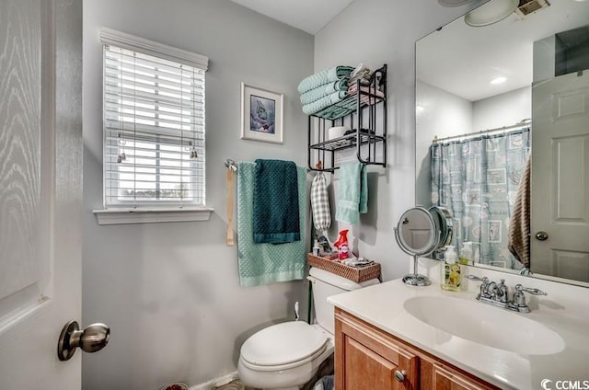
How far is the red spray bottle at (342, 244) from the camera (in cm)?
161.4
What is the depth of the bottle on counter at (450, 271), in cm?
111.3
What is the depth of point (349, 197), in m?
1.499
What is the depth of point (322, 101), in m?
1.596
